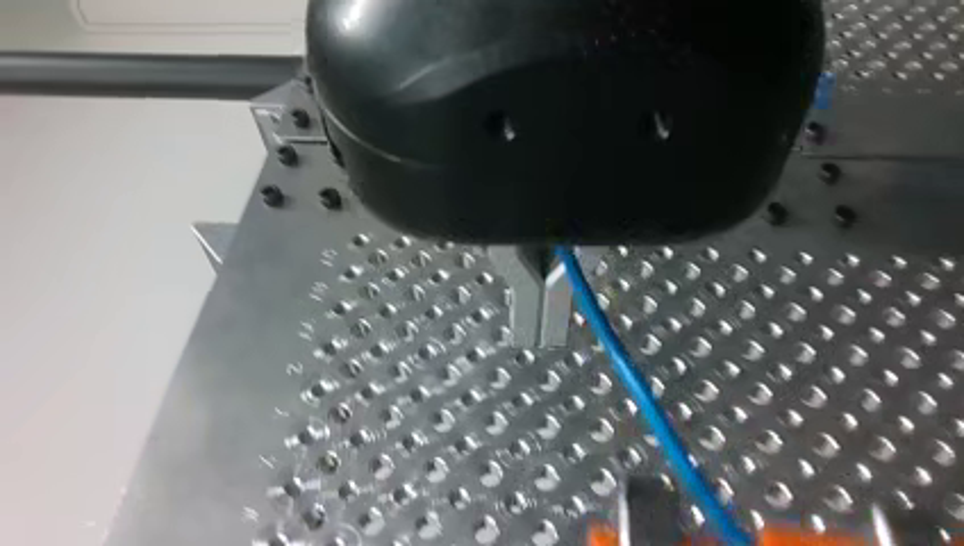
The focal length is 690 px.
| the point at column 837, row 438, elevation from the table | 0.000m |
